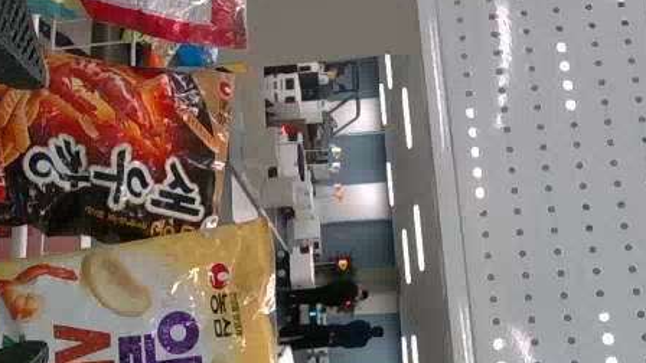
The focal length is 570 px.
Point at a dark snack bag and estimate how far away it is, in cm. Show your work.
Position in the image: (108, 154)
Edge pixels: (78, 233), (88, 58)
Apparent span = √((88 − 78)² + (233 − 58)²) = 175 px
True span ≈ 13.6 cm
Depth = focal length × true span ÷ apparent span = 570 × 13.6 ÷ 175 = 44.3 cm
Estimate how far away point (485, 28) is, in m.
0.451
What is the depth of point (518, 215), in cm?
41.7
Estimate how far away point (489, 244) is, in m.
0.416
